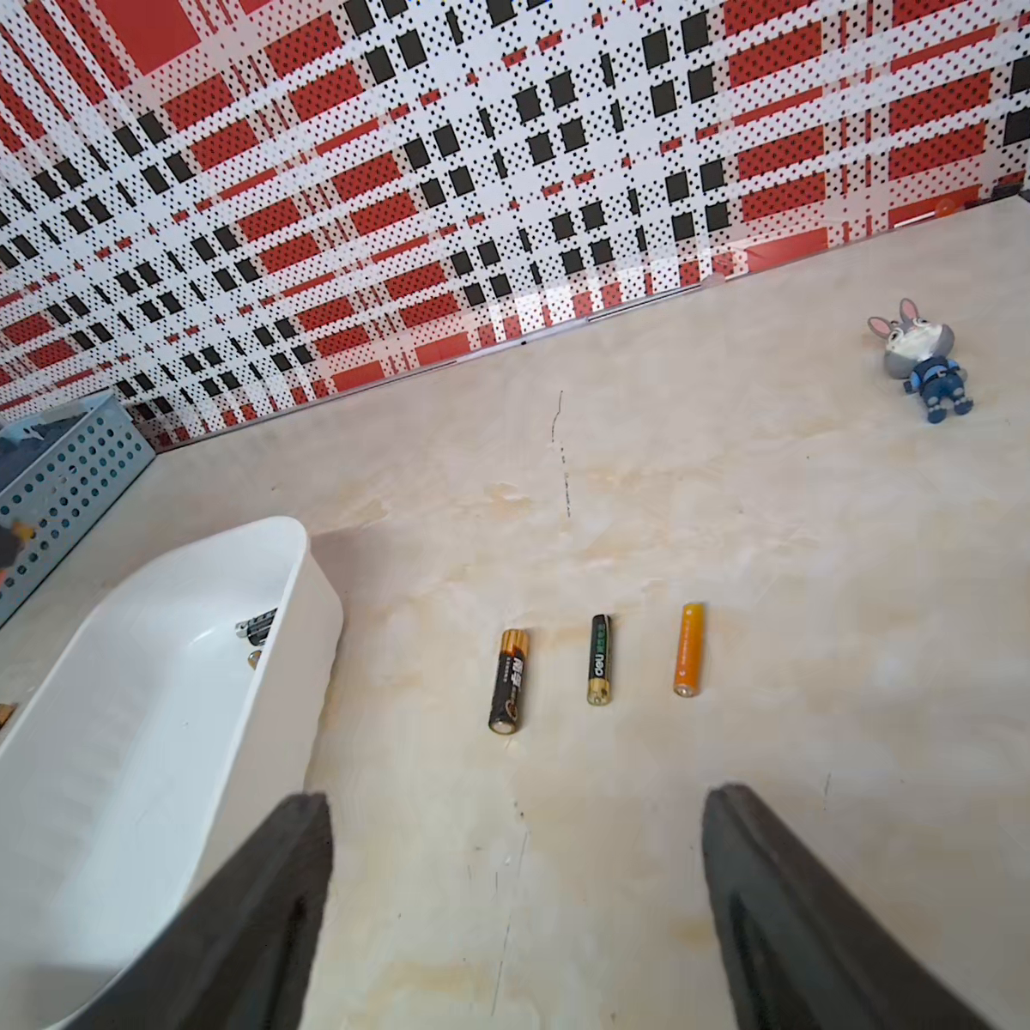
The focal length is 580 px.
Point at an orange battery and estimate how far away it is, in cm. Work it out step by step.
Pixel: (689, 652)
Opposite edges: (685, 696), (694, 602)
Size in pixels = sqrt((694 - 685)^2 + (696 - 602)^2) = 94 px
Real size ≈ 4.4 cm
Distance = focal length * real size / size in pixels = 580 * 4.4 / 94 = 27.1 cm
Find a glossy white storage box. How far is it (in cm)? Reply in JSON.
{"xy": [157, 745], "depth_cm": 35.5}
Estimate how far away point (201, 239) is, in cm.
60.5
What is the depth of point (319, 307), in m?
0.642
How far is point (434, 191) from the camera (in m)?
0.554
